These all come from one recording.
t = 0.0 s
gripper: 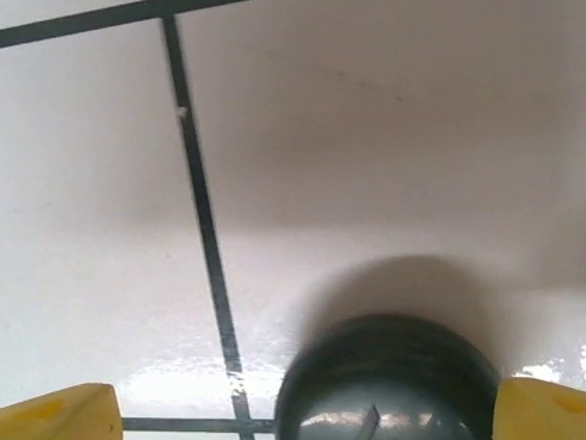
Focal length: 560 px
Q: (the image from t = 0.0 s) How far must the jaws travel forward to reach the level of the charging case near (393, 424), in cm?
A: 1.1
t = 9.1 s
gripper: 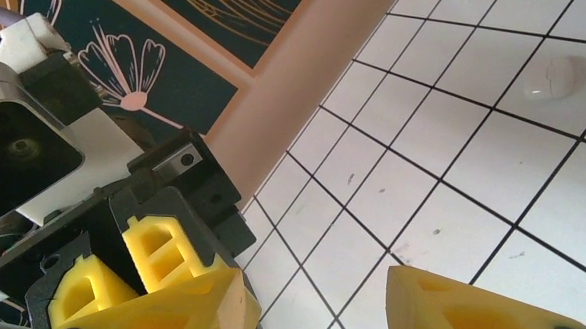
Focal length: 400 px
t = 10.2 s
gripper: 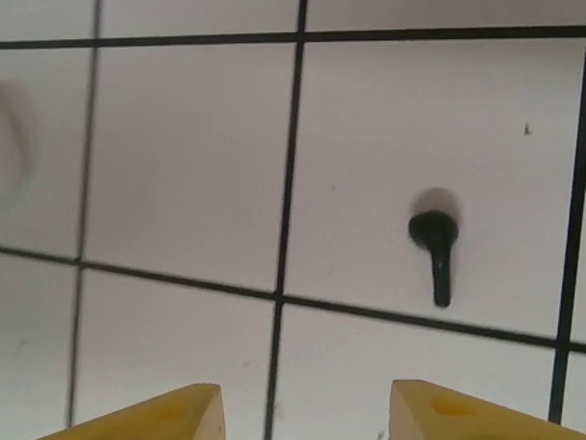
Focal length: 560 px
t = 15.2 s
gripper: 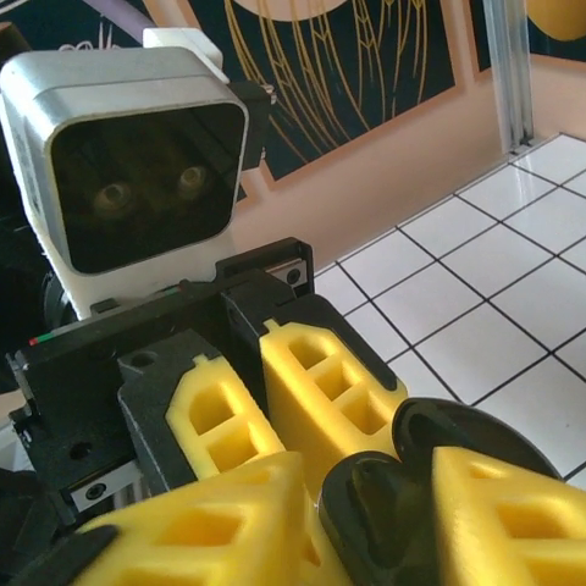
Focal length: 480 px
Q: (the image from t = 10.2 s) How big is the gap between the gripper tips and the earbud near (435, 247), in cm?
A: 10.4
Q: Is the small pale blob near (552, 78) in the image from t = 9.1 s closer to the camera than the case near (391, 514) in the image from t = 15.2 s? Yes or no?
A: No
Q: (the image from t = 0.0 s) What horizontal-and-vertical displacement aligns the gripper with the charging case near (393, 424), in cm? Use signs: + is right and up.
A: [1.8, -1.6]
